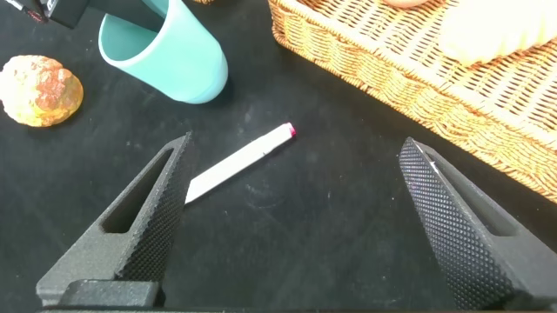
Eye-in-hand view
the marker near (x=239, y=161)/pixel (x=107, y=231) closer to camera = Pixel (x=107, y=231).
pixel (x=25, y=262) z-depth = 29.2 cm.
lens-to-pixel (x=372, y=66) distance = 24.5 cm.
pixel (x=189, y=85) depth = 25.9 cm.
camera-to-pixel (x=318, y=58) distance = 29.1 cm.
estimated depth of pixel (x=98, y=215) = 29.4 cm.
